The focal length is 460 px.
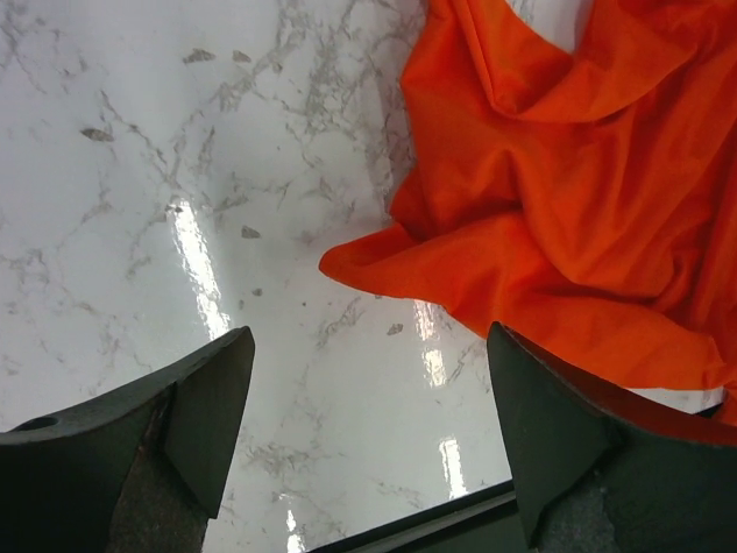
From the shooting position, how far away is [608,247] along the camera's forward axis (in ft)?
0.864

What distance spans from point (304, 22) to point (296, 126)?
2.05 inches

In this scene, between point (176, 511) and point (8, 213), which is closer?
point (176, 511)

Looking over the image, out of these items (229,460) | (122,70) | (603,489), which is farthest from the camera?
(122,70)

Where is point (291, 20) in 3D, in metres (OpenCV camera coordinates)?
(-0.039, -0.131, 0.233)

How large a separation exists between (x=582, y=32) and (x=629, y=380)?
219 mm

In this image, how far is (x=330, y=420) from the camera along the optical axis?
287 mm

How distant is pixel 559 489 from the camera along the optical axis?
0.298 ft

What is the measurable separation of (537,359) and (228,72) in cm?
20.8

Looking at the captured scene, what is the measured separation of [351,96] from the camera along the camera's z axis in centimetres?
24.8

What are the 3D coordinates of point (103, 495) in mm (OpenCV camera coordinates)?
(-39, 32, 67)

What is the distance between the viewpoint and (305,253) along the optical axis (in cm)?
26.1

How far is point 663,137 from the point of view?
26.7 centimetres

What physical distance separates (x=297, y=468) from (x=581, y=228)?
22.7 cm

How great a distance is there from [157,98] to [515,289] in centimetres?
22.4

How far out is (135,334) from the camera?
9.83 inches

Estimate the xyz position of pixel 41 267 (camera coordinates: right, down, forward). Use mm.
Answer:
(-167, -5, 232)

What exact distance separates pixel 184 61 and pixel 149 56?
1.6cm

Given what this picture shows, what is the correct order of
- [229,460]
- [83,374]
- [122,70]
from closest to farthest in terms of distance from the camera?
[229,460], [122,70], [83,374]

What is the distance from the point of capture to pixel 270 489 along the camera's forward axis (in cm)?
28.8

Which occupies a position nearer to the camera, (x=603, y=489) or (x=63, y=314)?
(x=603, y=489)

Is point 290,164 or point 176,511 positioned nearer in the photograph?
point 176,511

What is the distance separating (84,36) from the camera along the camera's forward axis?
215mm
